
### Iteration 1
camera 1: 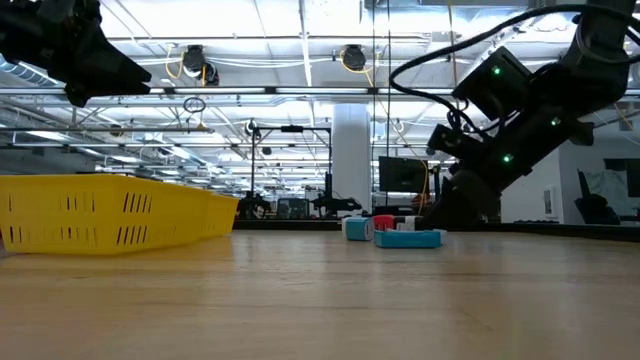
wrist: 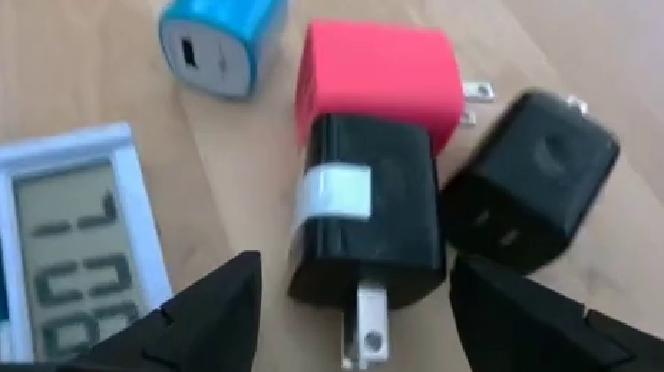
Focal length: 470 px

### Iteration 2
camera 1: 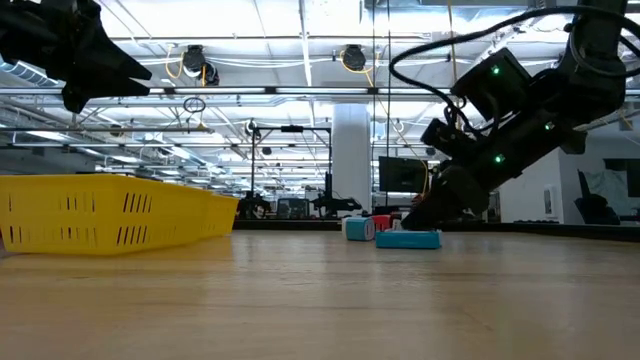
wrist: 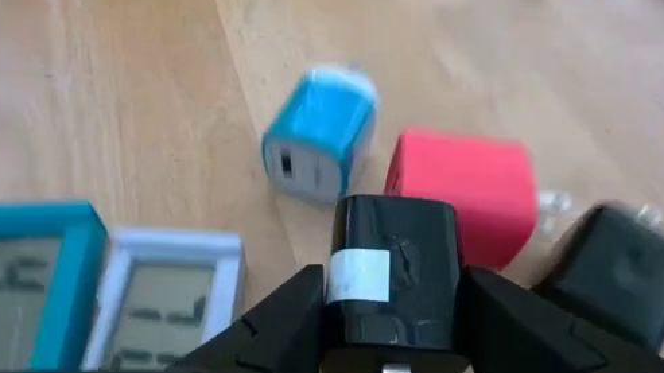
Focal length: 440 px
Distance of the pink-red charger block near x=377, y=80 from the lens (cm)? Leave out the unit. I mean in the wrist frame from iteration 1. 11.7
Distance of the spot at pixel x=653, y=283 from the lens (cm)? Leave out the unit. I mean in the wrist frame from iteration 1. 14.5
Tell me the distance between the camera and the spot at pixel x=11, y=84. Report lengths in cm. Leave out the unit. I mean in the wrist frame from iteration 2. 16.8
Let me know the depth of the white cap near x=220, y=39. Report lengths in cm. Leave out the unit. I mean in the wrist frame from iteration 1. 12.4
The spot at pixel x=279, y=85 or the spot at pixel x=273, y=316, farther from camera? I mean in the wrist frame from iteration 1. spot at pixel x=279, y=85
